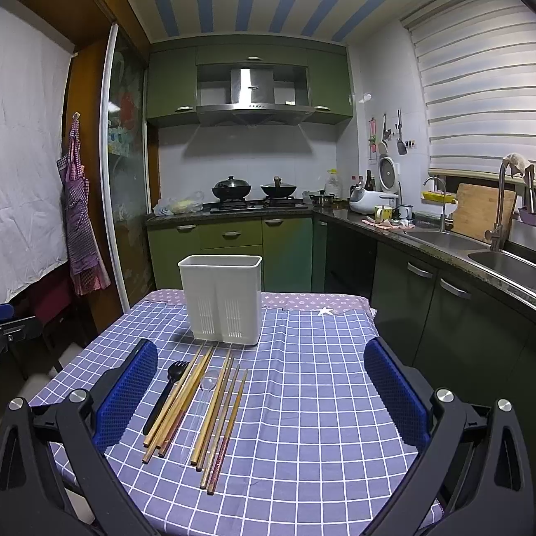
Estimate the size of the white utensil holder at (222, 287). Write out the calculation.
True span ~ 16.3 cm
Opposite edges: (219, 340), (220, 255)
Apparent span = sqrt((220 - 219)**2 + (340 - 255)**2) = 85 px
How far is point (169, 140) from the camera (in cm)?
203.5
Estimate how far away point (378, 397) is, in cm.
31.2
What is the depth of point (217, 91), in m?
1.930
